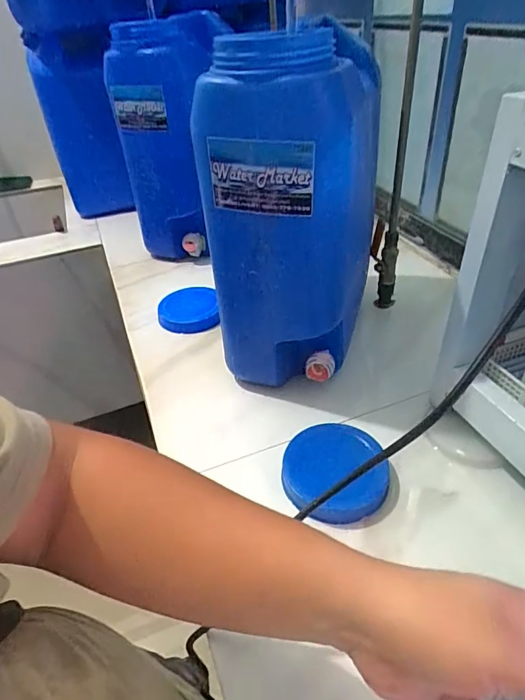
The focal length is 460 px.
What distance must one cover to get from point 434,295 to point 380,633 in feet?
2.080

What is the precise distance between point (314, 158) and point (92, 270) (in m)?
0.780

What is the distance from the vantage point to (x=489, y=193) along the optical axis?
0.418 metres

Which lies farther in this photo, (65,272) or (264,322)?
(65,272)

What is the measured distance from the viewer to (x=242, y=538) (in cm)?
27.8

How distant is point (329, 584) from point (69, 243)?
3.533 ft

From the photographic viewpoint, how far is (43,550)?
296 mm

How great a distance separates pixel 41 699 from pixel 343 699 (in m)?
0.247

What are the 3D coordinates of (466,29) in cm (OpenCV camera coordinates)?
(33.0, -51.7, 73.8)

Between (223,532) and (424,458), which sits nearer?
(223,532)

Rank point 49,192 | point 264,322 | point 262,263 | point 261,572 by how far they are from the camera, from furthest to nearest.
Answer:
point 49,192 > point 264,322 > point 262,263 > point 261,572

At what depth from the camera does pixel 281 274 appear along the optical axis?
0.530 meters

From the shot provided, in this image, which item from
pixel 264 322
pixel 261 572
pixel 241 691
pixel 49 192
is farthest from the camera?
pixel 49 192

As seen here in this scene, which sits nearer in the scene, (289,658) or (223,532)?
(223,532)

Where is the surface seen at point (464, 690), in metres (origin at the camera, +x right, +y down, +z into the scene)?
(0.104, 0.175, 0.235)

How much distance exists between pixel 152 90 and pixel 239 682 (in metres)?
0.831

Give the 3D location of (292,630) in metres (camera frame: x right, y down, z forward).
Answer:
(0.018, 0.170, 0.276)

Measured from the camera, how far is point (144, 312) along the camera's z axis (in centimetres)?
83.6

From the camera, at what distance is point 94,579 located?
0.298 meters

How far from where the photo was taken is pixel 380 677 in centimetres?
25.3

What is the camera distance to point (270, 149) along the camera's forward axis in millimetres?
428

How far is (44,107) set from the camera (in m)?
1.164

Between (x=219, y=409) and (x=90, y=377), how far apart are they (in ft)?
2.055
